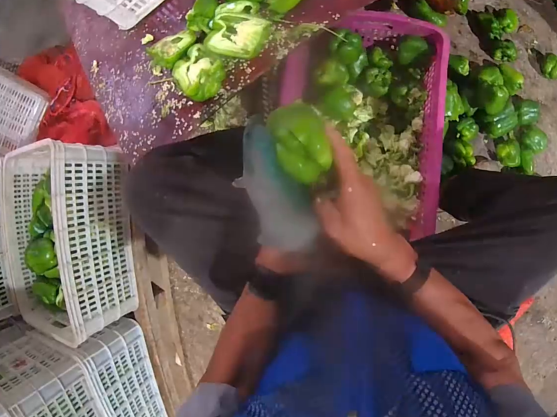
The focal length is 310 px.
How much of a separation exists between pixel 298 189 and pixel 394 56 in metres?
0.559

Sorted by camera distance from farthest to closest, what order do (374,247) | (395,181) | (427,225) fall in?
1. (395,181)
2. (427,225)
3. (374,247)

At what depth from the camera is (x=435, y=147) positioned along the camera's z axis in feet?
1.835

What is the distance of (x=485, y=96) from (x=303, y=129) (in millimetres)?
666

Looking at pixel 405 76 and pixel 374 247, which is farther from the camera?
pixel 405 76

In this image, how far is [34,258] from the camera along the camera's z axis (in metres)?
0.664

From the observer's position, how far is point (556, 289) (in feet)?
2.405

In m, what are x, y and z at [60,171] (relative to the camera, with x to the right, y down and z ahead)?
(-0.508, -0.091, 0.571)

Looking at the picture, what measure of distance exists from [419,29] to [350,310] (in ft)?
2.039

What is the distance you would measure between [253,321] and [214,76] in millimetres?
415

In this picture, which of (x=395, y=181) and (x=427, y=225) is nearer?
(x=427, y=225)

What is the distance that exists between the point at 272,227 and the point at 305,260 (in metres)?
0.058

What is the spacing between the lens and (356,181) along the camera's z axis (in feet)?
1.098

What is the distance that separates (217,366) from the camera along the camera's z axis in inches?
14.17

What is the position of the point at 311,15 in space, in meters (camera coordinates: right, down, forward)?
(0.056, -0.379, 0.506)

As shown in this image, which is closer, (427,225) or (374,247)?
(374,247)

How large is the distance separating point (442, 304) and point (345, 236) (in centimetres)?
15.2

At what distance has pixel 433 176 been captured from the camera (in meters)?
0.569

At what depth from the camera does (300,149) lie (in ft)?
1.071

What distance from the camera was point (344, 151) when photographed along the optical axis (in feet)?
1.124

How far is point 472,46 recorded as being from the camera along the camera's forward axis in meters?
0.760

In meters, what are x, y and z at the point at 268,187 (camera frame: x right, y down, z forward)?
(-0.011, -0.023, 0.339)

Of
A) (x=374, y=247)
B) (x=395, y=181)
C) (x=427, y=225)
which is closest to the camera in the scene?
(x=374, y=247)
